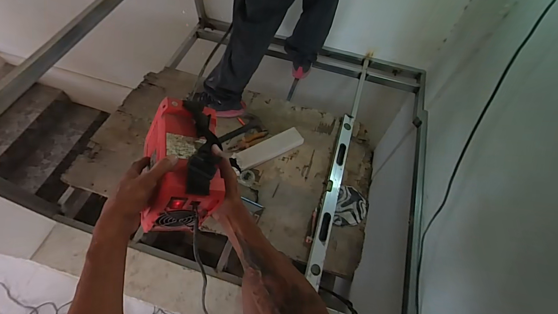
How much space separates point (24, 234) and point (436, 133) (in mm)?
1593

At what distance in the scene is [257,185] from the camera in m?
1.104

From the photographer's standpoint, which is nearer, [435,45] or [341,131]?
[341,131]

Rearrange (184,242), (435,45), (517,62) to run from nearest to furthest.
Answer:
(517,62), (435,45), (184,242)

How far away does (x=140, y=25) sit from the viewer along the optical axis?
208.1 cm

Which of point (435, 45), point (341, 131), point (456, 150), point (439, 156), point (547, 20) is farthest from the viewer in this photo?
point (435, 45)

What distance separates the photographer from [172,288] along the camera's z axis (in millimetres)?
923

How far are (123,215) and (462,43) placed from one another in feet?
4.619

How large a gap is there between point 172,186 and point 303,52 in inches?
43.64

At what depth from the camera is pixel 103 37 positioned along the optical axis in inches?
90.23

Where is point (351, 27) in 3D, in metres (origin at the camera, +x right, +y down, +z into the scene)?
(0.406, -0.726, 1.528)

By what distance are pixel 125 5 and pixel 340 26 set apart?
1.596 meters

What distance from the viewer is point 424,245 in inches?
37.23

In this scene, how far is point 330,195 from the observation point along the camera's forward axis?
1078 mm

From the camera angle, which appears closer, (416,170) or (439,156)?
(439,156)

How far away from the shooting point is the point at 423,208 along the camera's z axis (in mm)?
1077

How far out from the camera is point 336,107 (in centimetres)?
173.0

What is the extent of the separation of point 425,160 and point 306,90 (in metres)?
0.947

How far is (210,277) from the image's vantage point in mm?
947

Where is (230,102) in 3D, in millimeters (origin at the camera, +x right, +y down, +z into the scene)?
(-215, -242, 1222)

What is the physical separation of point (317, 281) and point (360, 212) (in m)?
0.320

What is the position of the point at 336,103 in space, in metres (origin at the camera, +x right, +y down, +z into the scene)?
(0.361, -0.341, 1.732)

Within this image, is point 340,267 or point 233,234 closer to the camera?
point 233,234
